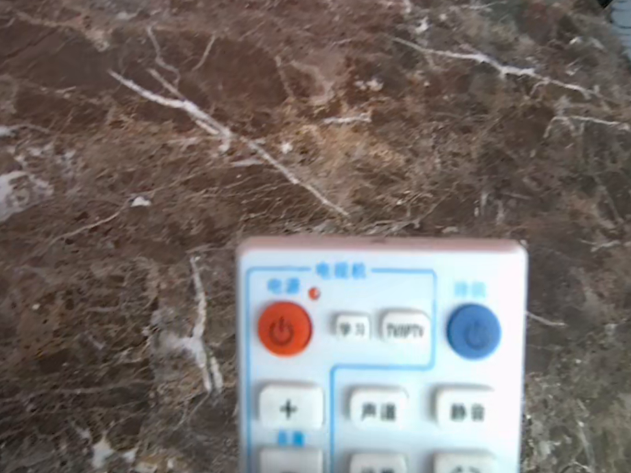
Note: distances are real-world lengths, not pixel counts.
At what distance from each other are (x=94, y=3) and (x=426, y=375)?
334 mm

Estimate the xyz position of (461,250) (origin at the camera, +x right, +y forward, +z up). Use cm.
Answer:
(2.4, 7.4, -0.2)

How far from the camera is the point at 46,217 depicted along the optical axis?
257 mm

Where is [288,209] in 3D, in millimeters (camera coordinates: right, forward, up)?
(-16, 306, 16)

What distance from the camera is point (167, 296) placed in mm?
260

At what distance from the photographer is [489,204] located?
37.5cm

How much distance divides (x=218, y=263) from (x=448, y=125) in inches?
9.27

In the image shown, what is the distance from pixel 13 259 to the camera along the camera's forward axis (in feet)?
0.801

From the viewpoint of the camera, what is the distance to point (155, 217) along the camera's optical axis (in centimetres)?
27.5

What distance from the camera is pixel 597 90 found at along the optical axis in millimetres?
520

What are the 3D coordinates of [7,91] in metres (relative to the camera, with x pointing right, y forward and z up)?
(-0.166, 0.277, 0.074)

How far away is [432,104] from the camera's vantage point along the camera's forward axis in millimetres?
401

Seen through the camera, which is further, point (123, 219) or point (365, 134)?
point (365, 134)

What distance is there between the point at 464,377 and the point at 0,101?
0.955 feet

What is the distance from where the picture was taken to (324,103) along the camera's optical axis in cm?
35.5

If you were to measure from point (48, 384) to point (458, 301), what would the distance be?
8.51 inches

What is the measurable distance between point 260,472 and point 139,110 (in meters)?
0.265

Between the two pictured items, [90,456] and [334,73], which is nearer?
[90,456]

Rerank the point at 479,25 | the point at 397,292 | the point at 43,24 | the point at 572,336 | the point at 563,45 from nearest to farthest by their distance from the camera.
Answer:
the point at 397,292
the point at 43,24
the point at 572,336
the point at 479,25
the point at 563,45

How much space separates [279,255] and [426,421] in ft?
0.116

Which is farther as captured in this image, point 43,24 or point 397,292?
point 43,24

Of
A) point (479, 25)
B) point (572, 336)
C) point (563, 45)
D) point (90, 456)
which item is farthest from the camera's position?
point (563, 45)

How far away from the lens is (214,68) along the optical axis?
0.332 metres
